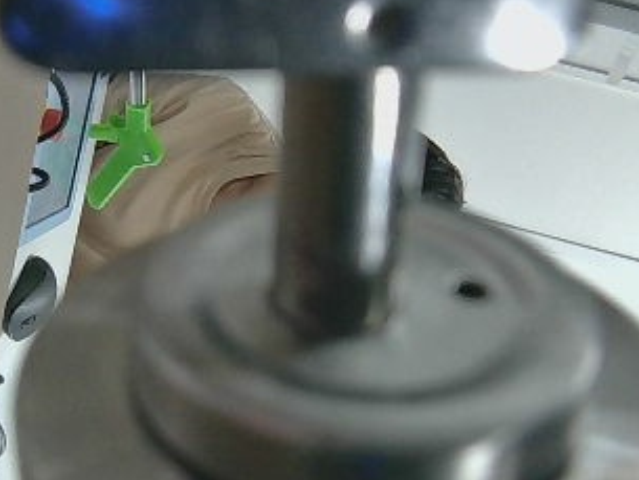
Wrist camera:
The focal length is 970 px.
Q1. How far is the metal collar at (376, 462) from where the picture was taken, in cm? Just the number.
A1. 12.4

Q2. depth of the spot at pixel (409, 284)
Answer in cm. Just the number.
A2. 15.4

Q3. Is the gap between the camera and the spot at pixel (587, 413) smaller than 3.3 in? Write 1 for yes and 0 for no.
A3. 0

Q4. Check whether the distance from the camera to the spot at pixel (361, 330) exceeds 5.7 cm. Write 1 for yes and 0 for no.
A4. 1

